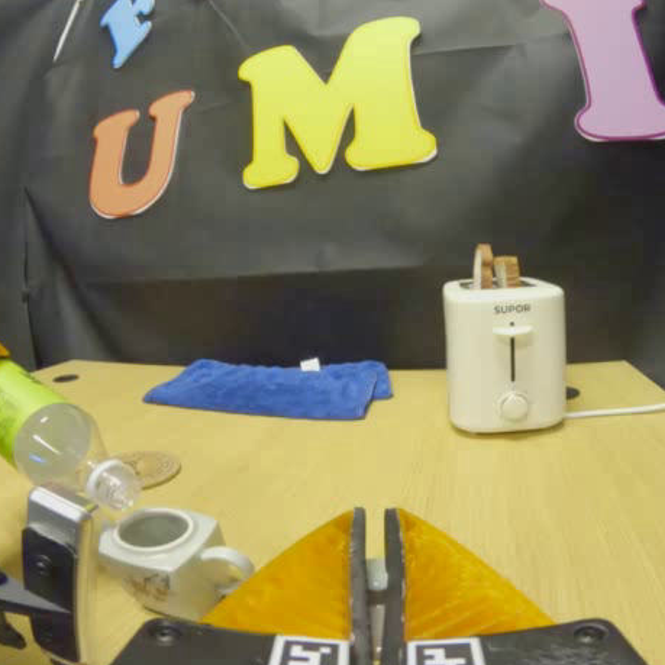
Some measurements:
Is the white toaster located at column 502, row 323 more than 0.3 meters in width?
no
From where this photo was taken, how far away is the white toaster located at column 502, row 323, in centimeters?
42.2 centimeters
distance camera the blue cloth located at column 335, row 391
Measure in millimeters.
597 millimeters
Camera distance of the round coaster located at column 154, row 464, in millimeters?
384 millimeters
